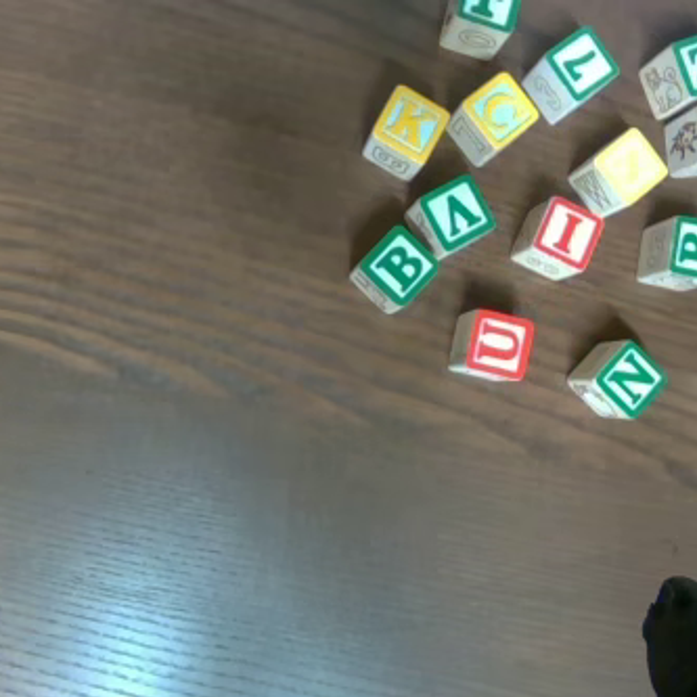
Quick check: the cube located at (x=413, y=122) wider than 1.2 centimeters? yes
